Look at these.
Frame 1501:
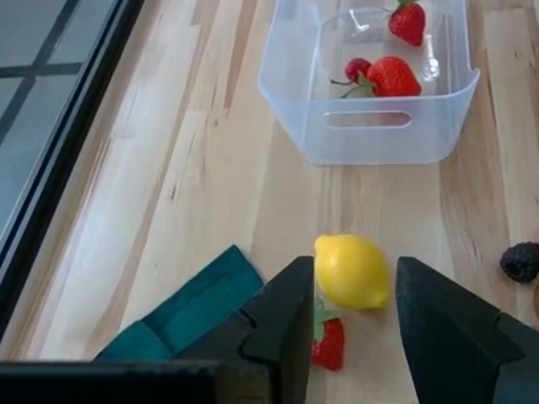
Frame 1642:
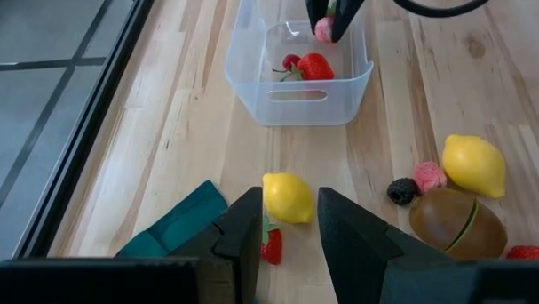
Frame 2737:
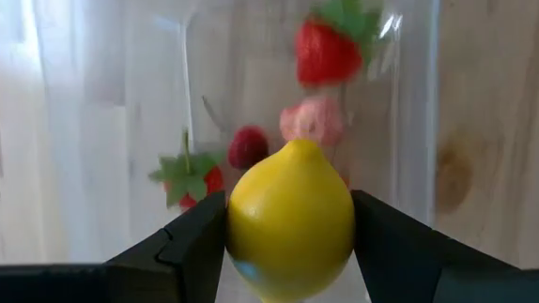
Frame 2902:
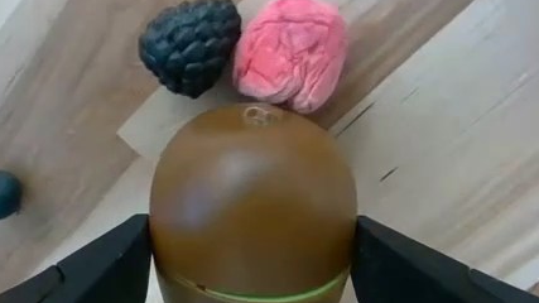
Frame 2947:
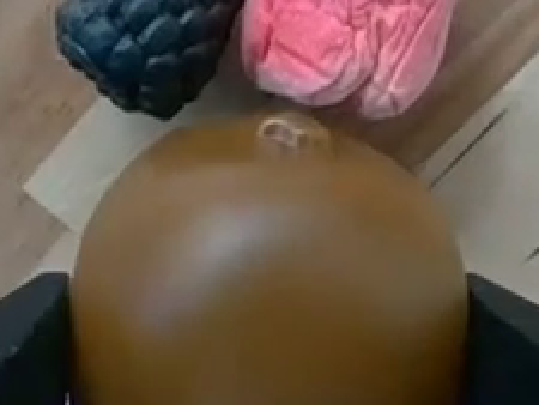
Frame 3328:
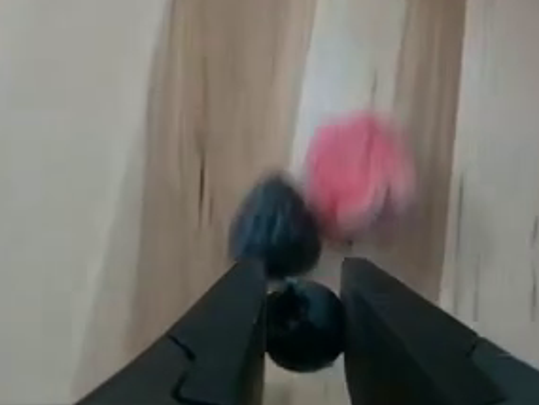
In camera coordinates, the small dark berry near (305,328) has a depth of 3.8 inches.
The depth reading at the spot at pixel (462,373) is 2.6 inches.
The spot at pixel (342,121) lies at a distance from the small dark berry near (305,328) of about 3.4 inches.
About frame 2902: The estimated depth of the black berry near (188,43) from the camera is 3.9 inches.
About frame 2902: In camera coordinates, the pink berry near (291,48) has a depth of 4.1 inches.
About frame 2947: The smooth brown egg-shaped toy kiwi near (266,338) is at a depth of 3.5 inches.
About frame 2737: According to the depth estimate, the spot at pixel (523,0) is 5.0 inches from the camera.
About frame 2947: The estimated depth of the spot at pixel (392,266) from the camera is 3.7 inches.
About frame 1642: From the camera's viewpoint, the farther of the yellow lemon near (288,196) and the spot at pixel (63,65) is the spot at pixel (63,65).
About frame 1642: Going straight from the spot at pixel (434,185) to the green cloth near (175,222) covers 10.0 inches.
